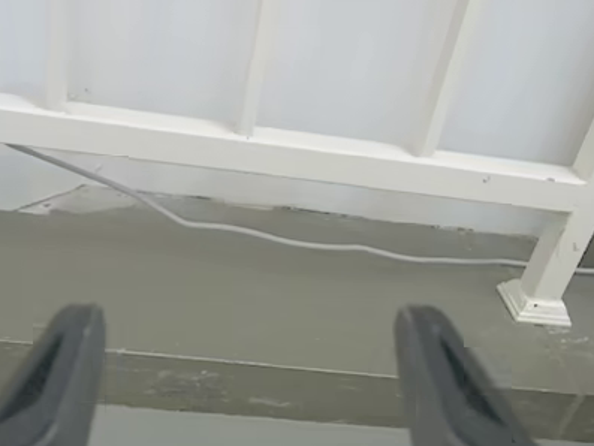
The spot at pixel [277, 403] — depth? Tell me briefly. 73.5 cm.
How much distance separates the camera from the spot at pixel [332, 280]? Tell me briefly. Around 86.5 cm.
Find the distance between the spot at pixel [211, 344] and the camera. Answer in a sentence. It's about 71.8 cm away.
